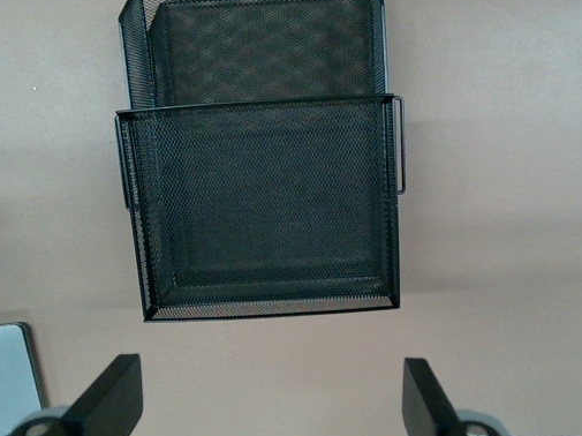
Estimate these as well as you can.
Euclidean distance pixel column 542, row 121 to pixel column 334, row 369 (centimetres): 41.0
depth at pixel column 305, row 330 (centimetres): 58.9
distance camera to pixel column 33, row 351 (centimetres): 60.9
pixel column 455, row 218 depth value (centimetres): 55.4
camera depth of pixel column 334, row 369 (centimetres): 59.8
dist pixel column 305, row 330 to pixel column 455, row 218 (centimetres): 24.1
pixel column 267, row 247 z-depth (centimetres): 56.0
